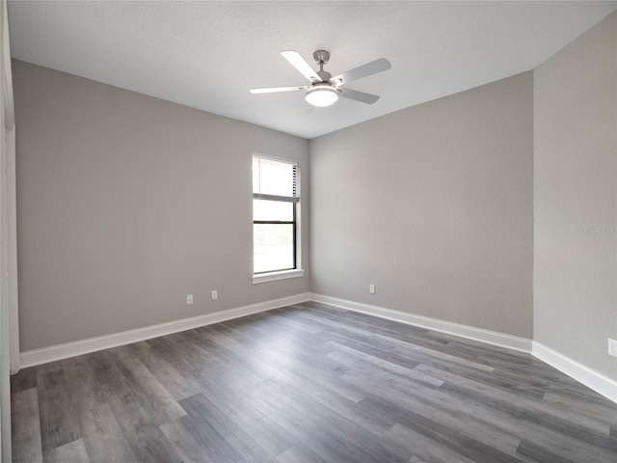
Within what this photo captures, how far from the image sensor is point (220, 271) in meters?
4.15

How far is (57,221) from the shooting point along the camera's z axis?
2.95m

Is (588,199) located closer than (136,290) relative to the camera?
Yes

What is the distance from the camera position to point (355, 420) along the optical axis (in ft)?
6.64

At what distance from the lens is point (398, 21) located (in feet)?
7.54

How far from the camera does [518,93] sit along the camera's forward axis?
10.1 feet

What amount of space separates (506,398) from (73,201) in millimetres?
4065

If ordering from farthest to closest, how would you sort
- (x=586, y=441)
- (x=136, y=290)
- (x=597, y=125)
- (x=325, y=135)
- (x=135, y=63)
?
(x=325, y=135) → (x=136, y=290) → (x=135, y=63) → (x=597, y=125) → (x=586, y=441)

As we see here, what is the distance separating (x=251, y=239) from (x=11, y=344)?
2634 millimetres

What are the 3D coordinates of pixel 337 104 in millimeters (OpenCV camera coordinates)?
(356, -1535, 3803)

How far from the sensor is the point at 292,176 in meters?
5.18

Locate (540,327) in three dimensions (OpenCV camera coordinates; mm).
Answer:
(2176, 900, 2947)

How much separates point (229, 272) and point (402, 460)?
3.08 metres

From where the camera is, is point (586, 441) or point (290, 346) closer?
point (586, 441)

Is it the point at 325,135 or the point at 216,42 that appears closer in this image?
the point at 216,42

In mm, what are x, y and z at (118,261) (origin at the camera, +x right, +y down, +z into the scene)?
(-2003, 320, 3305)

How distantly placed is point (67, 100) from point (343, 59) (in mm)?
2639

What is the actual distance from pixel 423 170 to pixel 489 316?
1801mm

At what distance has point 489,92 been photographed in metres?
3.28

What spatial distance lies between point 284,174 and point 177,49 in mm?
2613

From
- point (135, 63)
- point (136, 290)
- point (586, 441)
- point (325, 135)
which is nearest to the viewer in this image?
point (586, 441)

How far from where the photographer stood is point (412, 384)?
247cm

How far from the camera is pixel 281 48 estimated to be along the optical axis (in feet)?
8.57
